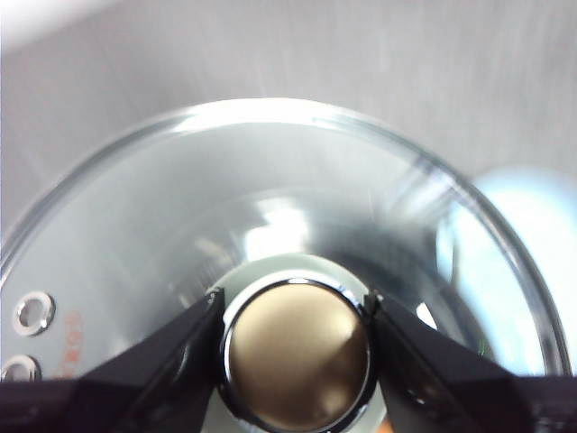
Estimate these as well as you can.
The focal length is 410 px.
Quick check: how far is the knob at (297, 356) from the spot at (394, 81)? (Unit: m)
0.480 meters
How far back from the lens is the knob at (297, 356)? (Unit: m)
0.104 meters
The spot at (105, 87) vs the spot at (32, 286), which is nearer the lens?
The spot at (32, 286)
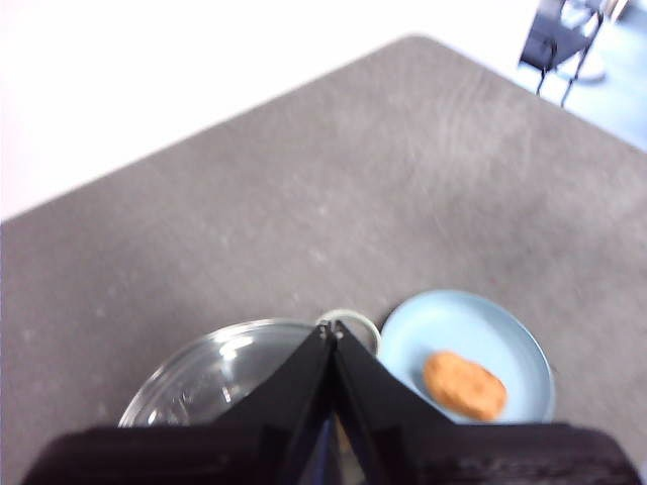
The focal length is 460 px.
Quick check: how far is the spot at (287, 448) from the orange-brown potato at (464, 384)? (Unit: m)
0.461 meters
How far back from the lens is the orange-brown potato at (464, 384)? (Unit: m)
0.490 meters
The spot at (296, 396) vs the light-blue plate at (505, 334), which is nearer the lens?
The spot at (296, 396)
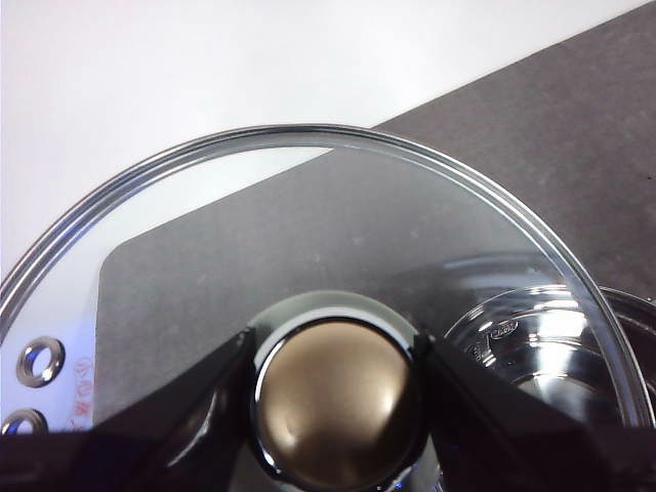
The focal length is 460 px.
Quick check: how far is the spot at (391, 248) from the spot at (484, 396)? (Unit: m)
0.547 meters
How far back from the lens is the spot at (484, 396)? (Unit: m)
0.089 meters
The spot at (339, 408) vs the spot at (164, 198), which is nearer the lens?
The spot at (339, 408)
